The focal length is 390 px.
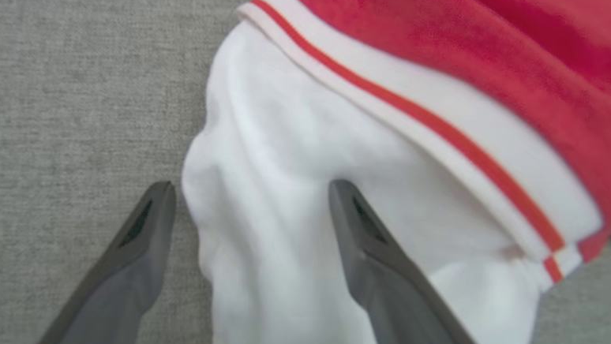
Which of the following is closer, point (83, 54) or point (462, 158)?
point (462, 158)

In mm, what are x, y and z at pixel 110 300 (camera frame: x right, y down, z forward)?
(-36, 24, 68)

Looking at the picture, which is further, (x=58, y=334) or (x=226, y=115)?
(x=226, y=115)

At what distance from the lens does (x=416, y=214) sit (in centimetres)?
10.0

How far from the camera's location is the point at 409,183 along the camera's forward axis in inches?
3.87

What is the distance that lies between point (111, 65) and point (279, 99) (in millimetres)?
56

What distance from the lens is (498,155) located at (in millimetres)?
87

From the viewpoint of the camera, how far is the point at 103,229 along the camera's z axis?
103mm

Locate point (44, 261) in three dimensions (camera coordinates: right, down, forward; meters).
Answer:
(-0.071, 0.025, 0.097)

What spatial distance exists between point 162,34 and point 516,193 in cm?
10.9

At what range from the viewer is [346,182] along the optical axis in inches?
4.03

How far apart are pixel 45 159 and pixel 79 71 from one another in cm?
2.9

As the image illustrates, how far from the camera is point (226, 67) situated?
108 mm

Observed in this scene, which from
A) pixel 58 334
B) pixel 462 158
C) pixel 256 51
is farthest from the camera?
pixel 256 51

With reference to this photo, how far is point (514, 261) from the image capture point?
10.3cm

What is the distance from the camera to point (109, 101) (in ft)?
0.365

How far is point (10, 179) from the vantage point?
10.0 centimetres

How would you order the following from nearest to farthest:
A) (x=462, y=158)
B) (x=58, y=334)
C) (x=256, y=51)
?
(x=58, y=334), (x=462, y=158), (x=256, y=51)

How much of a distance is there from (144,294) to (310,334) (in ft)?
0.135

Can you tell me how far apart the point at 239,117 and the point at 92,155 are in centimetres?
4.5

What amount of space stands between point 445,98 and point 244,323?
0.242 ft

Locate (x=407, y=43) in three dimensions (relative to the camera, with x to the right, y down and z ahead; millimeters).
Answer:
(26, -33, 102)
